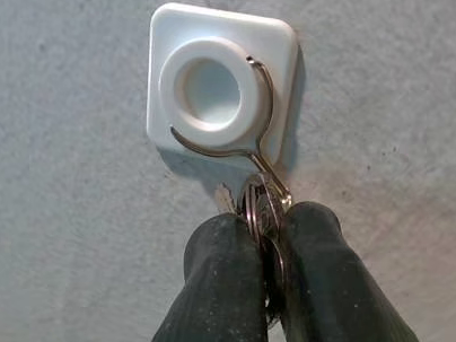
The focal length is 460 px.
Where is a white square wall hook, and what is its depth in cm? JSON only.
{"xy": [207, 93], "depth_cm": 12.5}
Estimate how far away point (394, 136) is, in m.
0.120
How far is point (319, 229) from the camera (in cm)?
9.4
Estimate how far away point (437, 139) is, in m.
0.117
